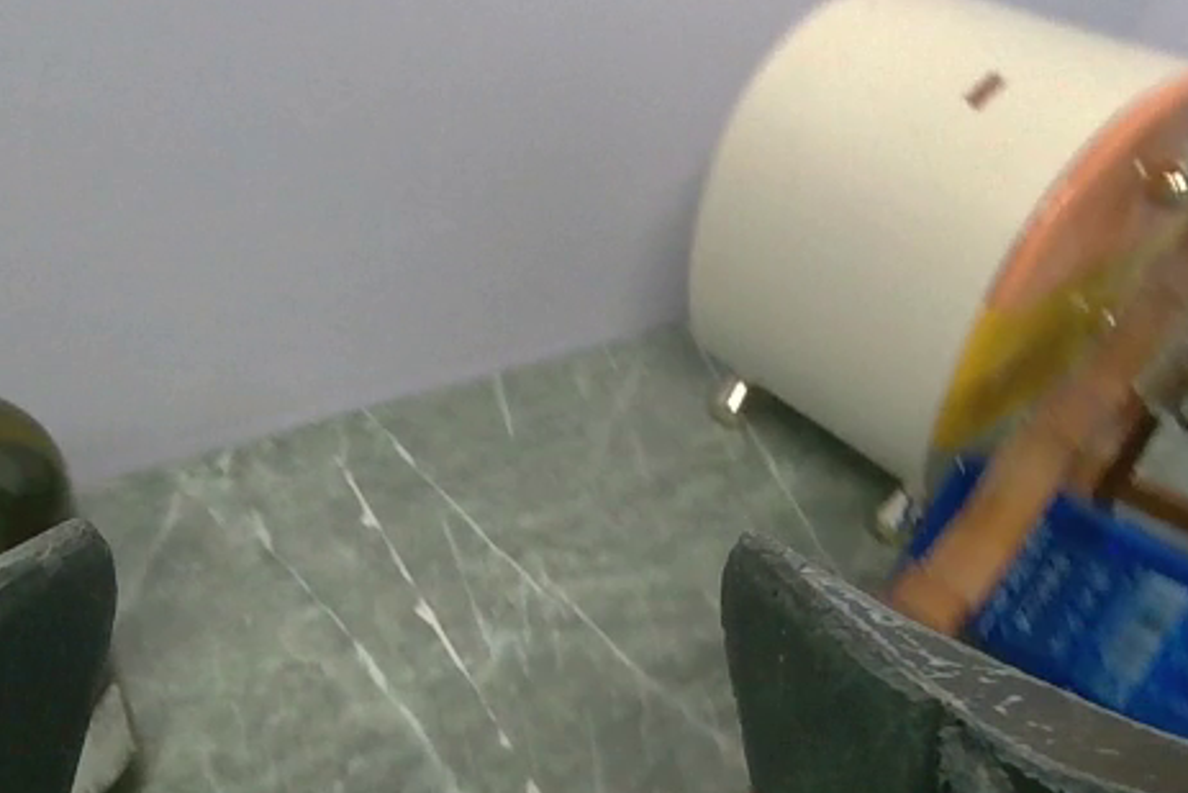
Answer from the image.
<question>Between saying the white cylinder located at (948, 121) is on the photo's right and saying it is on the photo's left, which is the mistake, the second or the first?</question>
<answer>The second.</answer>
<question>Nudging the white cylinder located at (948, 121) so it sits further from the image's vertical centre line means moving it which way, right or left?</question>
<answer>Right.</answer>
